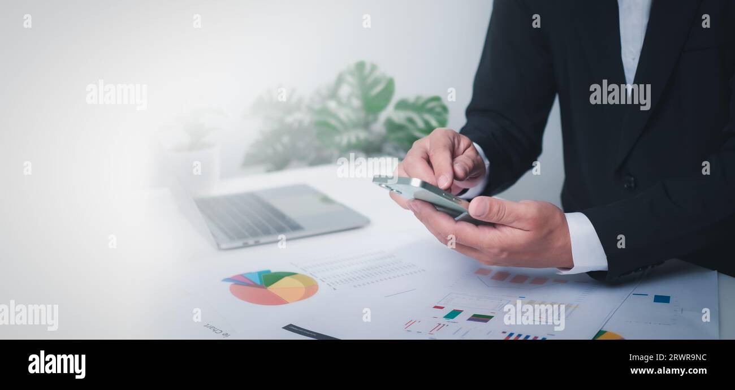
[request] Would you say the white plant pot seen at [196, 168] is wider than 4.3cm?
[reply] Yes.
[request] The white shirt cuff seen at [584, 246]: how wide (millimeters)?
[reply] 73mm.
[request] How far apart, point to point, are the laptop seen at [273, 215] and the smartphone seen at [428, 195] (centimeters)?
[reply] 37.1cm.
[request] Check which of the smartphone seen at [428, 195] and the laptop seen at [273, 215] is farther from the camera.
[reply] The laptop.
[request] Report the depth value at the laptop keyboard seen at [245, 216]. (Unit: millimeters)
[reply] 1251mm.
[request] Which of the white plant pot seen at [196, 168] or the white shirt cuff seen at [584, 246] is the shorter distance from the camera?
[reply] The white shirt cuff.
